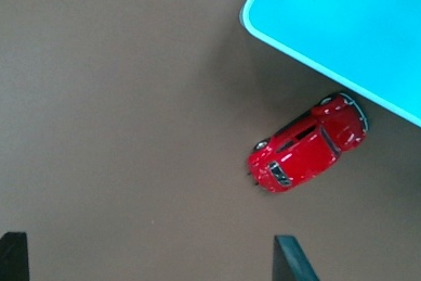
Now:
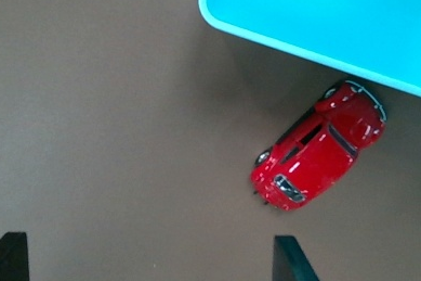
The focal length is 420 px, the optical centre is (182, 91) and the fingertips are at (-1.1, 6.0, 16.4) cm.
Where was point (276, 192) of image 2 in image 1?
[268, 175]
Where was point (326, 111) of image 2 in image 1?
[320, 115]
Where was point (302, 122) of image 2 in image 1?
[299, 121]
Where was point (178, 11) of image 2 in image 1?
[212, 10]
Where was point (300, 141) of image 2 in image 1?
[295, 137]
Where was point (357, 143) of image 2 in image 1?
[341, 146]
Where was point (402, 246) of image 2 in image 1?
[363, 237]
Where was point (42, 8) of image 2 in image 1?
out of view
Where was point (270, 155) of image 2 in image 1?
[267, 144]
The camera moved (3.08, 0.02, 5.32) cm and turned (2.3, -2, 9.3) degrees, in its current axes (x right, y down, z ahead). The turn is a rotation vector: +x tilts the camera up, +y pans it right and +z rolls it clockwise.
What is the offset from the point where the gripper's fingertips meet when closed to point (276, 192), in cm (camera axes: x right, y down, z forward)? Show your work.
In image 1: (268, 175)
Lens distortion: small
Corrected for the turn = (268, 175) rotated by (-2.3, 2, -9.3) degrees = (298, 177)
Parallax in x = 298 - 276 = 22 px
Pixels from centre = 298 - 182 = 116 px
Depth = (focal length * move right - pixels from centre * move ahead) / parallax = (420 * 3.08 - 116 * 5.32) / 22 = (1293.6 - 617.12) / 22 = 676.48 / 22 = 30.7 cm
Right of the camera = (x - centre x) * depth / focal length = (276 - 182) * 30.7 / 420 = 6.9 cm
Down from the camera = (y - centre y) * depth / focal length = (192 - 91) * 30.7 / 420 = 7.4 cm
Offset = (right, down, depth) - fingertips = (6.9, 7.4, 30.7) - (-1.1, 6.0, 16.4) = (8.0, 1.4, 14.3) cm
Would closing now pinch that exact spot? no
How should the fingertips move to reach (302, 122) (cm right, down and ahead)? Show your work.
In image 1: (299, 121)
Lens distortion: small
Corrected for the turn = (299, 121) rotated by (-2.3, 2, -9.3) degrees = (320, 118)
Parallax in x = 320 - 302 = 18 px
Pixels from centre = 320 - 182 = 138 px
Depth = (focal length * move right - pixels from centre * move ahead) / parallax = (420 * 3.08 - 138 * 5.32) / 18 = (1293.6 - 734.16) / 18 = 559.44 / 18 = 31.1 cm
Right of the camera = (x - centre x) * depth / focal length = (302 - 182) * 31.1 / 420 = 8.9 cm
Down from the camera = (y - centre y) * depth / focal length = (122 - 91) * 31.1 / 420 = 2.3 cm
Offset = (right, down, depth) - fingertips = (8.9, 2.3, 31.1) - (-1.1, 6.0, 16.4) = (10.0, -3.7, 14.7) cm
Would closing now pinch that exact spot? no
